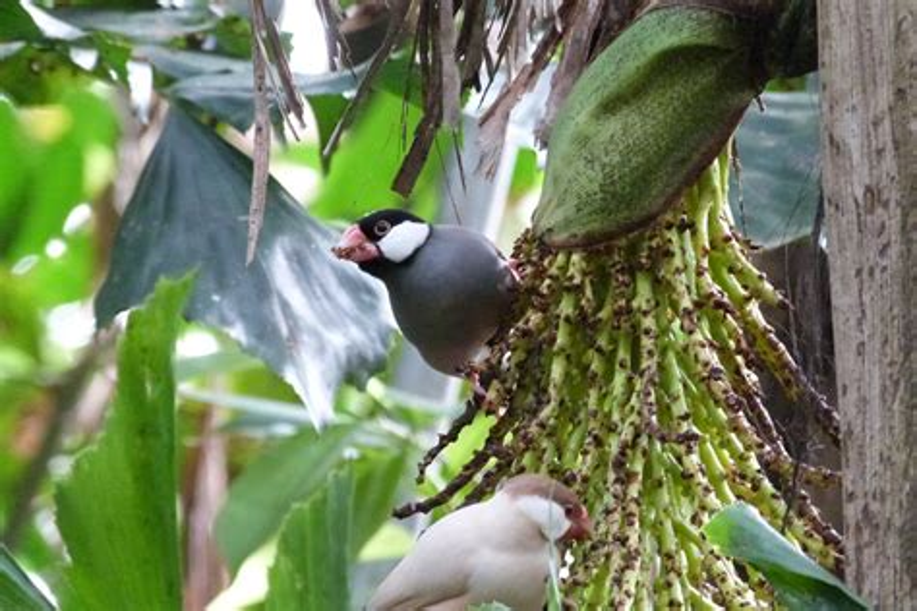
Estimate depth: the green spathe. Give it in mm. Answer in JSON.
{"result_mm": 905}
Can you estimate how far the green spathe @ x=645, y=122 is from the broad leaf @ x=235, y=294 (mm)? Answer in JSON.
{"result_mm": 298}
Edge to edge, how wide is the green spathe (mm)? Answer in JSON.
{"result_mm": 48}
